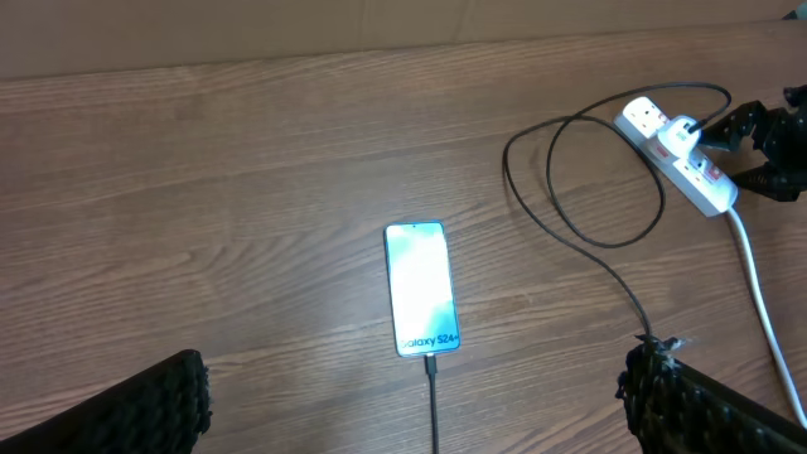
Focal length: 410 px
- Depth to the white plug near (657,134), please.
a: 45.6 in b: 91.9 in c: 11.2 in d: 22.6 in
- d: 22.6 in
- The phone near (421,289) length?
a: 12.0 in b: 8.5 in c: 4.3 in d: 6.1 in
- d: 6.1 in
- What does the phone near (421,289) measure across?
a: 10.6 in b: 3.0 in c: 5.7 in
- b: 3.0 in
